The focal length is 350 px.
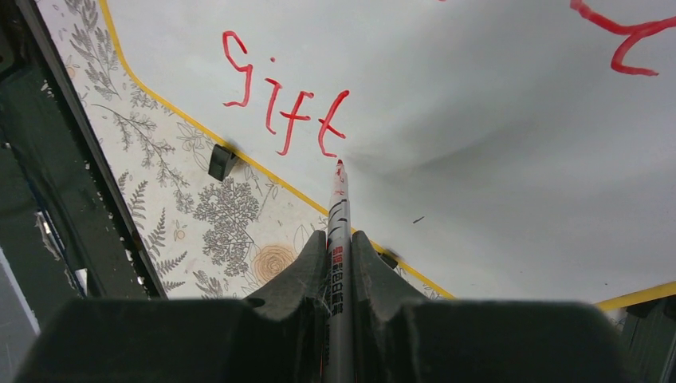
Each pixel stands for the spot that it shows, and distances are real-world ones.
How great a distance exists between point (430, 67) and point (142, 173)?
0.887 feet

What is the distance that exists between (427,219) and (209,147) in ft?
0.64

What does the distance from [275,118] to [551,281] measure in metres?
0.18

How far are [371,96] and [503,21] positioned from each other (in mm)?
64

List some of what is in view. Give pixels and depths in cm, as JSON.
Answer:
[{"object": "whiteboard", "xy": [478, 119], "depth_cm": 14.3}]

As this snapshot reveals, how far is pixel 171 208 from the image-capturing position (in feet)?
0.99

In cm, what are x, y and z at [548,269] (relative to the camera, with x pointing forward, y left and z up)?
(17.9, -10.8, -3.9)

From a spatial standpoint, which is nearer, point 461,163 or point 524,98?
point 524,98

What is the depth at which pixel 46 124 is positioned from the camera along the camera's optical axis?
0.31 metres

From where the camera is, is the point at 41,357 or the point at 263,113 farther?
the point at 263,113

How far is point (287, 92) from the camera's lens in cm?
19.1

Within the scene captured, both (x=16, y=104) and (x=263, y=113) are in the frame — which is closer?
(x=263, y=113)

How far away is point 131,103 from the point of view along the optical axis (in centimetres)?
29.8

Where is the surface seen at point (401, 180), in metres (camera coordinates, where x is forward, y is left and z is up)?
(0.192, -0.033, 0.008)

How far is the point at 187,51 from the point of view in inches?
8.29

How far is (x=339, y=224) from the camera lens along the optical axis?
0.15 m

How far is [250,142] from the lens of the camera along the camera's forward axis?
0.799 ft

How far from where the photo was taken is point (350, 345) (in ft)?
0.31
